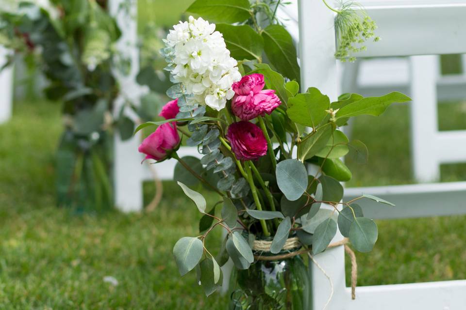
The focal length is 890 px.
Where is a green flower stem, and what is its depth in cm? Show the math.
Location: (256, 199)
Edge pixels: (246, 164), (267, 236)
Apparent size = sqrt((267 - 246)^2 + (236 - 164)^2) = 75 px
Actual size: about 9.5 cm
Distance = focal length * actual size / apparent size = 890 * 9.5 / 75 = 112.7 cm
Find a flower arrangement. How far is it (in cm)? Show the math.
Location: (257, 150)
Edge pixels: (190, 9), (313, 254)
Apparent size = sqrt((313 - 190)^2 + (254 - 9)^2) = 274 px
Actual size: about 33.8 cm
Distance = focal length * actual size / apparent size = 890 * 33.8 / 274 = 109.8 cm
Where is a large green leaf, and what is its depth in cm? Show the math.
Location: (371, 105)
Edge pixels: (336, 115), (409, 97)
Apparent size = sqrt((409 - 336)^2 + (115 - 97)^2) = 75 px
Actual size: about 9.0 cm
Distance = focal length * actual size / apparent size = 890 * 9.0 / 75 = 106.8 cm
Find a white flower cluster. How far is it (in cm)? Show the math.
Location: (202, 62)
Edge pixels: (181, 22), (224, 107)
Apparent size = sqrt((224 - 181)^2 + (107 - 22)^2) = 95 px
Actual size: about 11.1 cm
Distance = focal length * actual size / apparent size = 890 * 11.1 / 95 = 104.0 cm
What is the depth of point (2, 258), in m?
1.621
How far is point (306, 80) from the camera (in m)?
1.141
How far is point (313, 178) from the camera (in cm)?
115.1
